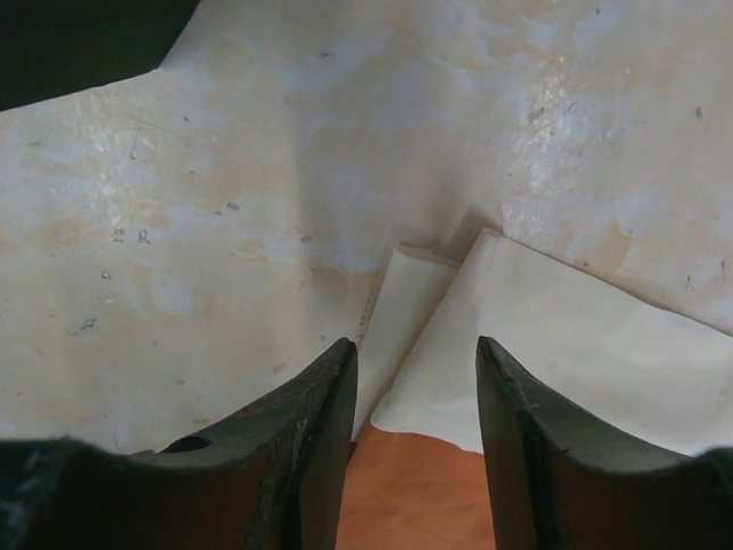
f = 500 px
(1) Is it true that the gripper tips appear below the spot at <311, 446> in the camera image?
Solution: no
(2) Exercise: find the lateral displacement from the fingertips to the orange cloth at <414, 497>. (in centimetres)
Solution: left 0.2 cm
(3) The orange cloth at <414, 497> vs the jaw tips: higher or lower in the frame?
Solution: lower
